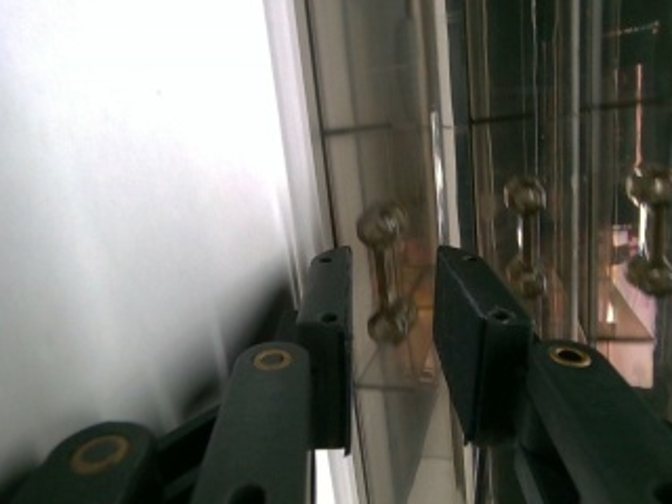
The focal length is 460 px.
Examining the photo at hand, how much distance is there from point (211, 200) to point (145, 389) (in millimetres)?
33

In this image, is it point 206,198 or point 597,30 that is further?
point 597,30

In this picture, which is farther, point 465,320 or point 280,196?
point 280,196

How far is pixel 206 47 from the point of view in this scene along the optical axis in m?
0.08

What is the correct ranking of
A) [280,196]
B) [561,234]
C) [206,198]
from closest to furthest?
[206,198], [280,196], [561,234]

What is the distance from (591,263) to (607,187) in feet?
0.07

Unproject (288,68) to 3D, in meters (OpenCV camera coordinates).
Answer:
(-0.009, -0.036, 0.089)

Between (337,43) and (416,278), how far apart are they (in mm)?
58

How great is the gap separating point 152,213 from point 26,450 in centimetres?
3.3

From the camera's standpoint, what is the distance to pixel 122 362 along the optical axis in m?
0.06

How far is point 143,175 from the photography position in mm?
66

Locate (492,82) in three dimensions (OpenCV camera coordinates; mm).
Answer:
(42, -46, 121)

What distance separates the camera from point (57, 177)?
54 millimetres

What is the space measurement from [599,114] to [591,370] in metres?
0.09

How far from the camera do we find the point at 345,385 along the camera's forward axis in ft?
0.24

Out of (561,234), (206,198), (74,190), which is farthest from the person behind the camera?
(561,234)

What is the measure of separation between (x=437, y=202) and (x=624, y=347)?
0.08 meters

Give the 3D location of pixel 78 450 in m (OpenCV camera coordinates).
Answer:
(-0.025, 0.019, 0.045)

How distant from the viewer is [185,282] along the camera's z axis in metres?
0.07

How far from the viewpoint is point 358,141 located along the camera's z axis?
0.10m

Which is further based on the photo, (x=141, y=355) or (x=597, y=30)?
(x=597, y=30)

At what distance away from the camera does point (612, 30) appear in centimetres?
11.8

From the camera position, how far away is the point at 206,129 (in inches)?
3.13
